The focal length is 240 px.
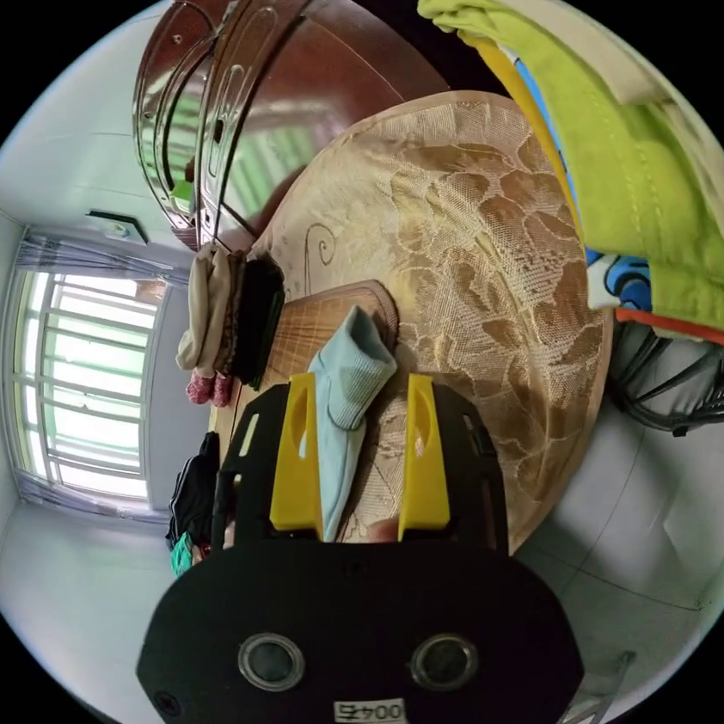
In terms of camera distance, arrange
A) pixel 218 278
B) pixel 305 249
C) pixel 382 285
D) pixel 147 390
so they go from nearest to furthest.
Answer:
pixel 382 285 → pixel 305 249 → pixel 218 278 → pixel 147 390

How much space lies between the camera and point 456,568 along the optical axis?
3.9cm

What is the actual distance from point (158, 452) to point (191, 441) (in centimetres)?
45.2

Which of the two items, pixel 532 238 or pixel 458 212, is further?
pixel 458 212

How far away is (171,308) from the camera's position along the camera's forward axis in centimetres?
207.7

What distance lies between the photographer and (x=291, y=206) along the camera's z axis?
44.2 centimetres

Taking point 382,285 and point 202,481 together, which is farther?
point 202,481

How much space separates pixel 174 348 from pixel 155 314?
49.1 cm

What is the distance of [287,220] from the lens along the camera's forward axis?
1.568ft

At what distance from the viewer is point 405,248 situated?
269 mm

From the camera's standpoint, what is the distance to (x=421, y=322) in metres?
0.253

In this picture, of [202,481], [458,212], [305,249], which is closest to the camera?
[458,212]

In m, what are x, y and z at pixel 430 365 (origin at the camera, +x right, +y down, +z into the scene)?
(0.070, 0.003, 0.240)

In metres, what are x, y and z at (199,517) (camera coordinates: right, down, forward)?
(-0.925, 0.847, 0.986)

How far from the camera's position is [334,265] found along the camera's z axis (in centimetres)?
41.4

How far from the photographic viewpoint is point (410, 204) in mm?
233

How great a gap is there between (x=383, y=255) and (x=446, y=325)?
5.62 inches

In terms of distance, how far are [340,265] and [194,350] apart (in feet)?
1.647

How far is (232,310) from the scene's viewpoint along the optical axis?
649 millimetres

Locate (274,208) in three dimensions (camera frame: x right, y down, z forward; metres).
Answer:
(-0.237, -0.424, 0.566)

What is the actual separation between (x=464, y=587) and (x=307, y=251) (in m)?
0.546

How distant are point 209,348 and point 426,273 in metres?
0.628

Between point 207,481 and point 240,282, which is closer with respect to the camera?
point 240,282
